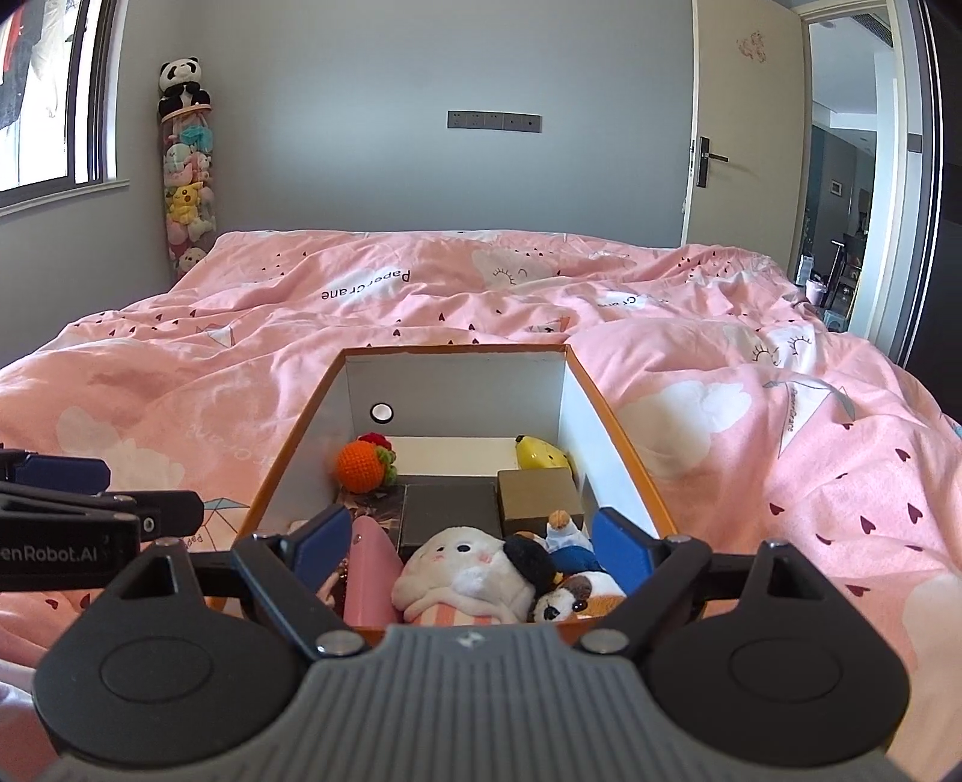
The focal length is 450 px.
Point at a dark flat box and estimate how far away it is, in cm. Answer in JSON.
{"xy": [451, 509], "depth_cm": 33.9}
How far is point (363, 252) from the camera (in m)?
0.870
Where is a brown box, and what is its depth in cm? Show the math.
Position in the image: (536, 491)
Endpoints: (500, 503), (579, 498)
Apparent span = √((579 - 500)² + (503 - 498)²) = 79 px
Physical span ≈ 6.0 cm
Distance = focal length · physical span / apparent span = 450 · 6.0 / 79 = 34.2 cm
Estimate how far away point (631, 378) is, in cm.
45.8
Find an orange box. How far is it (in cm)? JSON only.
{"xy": [301, 446], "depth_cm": 28.4}
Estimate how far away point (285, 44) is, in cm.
148.6
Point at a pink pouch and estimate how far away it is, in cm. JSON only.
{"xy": [370, 578], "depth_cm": 23.0}
